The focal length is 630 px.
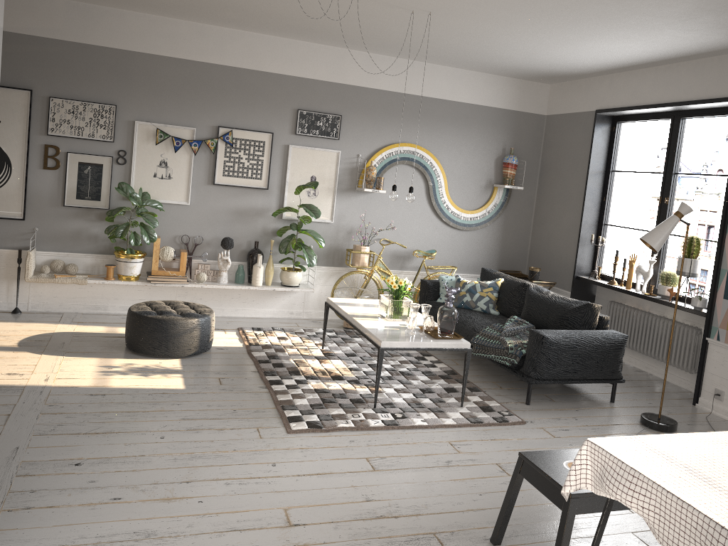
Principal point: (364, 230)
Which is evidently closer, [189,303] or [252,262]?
[189,303]

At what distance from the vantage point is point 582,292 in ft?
23.1

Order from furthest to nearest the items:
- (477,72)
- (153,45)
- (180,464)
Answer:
(477,72)
(153,45)
(180,464)

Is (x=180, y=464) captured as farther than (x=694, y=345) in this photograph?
No

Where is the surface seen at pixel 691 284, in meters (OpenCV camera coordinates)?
(22.34, 3.73, 42.92)

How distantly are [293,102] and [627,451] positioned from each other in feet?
17.3

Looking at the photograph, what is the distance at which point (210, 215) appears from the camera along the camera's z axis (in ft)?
21.6

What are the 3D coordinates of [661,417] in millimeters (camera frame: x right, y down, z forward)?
(2271, 1432, 4800)

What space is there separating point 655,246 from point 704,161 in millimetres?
43691

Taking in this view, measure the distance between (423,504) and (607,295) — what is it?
14.5 feet

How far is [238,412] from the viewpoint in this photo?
4182 millimetres

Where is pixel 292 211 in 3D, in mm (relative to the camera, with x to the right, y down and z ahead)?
(-758, -196, 6669)

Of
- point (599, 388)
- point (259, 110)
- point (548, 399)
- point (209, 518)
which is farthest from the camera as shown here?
point (259, 110)

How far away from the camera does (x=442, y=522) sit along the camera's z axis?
3.10m

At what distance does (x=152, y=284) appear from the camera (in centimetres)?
619

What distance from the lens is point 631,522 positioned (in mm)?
3289

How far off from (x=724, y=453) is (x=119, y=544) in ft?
7.96

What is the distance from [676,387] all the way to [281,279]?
13.1 ft

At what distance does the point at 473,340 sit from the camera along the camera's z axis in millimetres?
5533

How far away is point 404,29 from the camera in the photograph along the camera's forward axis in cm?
569

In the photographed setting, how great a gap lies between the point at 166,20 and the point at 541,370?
4.79 metres

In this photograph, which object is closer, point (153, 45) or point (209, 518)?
point (209, 518)

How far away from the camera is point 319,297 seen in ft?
23.2
